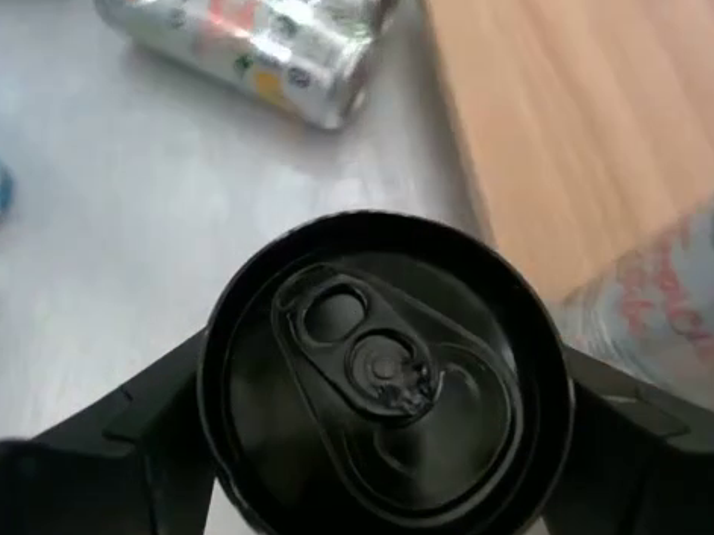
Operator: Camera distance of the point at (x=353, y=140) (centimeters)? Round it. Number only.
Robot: 29
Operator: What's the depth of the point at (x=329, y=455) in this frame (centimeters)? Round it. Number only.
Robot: 7
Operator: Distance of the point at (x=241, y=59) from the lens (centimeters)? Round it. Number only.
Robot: 25
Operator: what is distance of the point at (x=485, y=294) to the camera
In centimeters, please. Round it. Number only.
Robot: 8
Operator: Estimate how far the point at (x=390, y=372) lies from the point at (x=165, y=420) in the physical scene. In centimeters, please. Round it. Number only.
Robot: 3
